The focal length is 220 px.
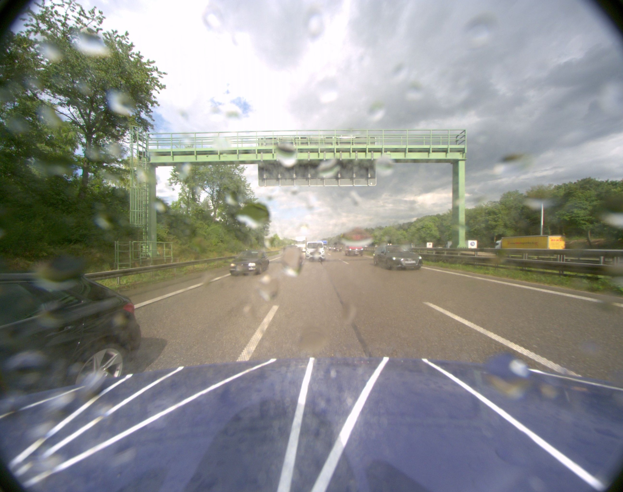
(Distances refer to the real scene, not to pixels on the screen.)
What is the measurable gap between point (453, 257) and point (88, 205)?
24079 mm

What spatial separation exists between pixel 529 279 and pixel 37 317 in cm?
1201

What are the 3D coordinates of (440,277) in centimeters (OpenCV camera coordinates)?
(596, 134, 1016)

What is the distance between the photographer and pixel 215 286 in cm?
966

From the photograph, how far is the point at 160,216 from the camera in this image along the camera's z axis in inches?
796

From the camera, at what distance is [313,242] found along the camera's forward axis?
2236 cm

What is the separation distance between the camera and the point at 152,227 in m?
14.4

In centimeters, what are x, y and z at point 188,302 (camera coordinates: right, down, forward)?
(-400, 173, 704)

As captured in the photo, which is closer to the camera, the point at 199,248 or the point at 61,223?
the point at 61,223

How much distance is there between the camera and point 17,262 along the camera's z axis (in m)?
9.16

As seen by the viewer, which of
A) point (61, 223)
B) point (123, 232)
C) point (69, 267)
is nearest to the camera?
point (69, 267)

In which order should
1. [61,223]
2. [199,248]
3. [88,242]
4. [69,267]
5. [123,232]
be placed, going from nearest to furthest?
[69,267]
[61,223]
[88,242]
[123,232]
[199,248]

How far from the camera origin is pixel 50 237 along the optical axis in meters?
10.6

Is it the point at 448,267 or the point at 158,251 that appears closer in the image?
the point at 448,267

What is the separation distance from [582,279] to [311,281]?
9.31 meters

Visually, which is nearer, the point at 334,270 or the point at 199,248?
the point at 334,270

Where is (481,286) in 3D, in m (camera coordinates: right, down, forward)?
(5.93, 1.33, 7.68)

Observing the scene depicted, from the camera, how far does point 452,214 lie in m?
14.4

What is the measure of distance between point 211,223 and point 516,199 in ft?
305

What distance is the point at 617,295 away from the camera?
5.51m

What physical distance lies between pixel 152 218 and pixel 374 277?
568 inches

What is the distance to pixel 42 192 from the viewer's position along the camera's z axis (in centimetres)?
1192

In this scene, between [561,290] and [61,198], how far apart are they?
75.4 feet
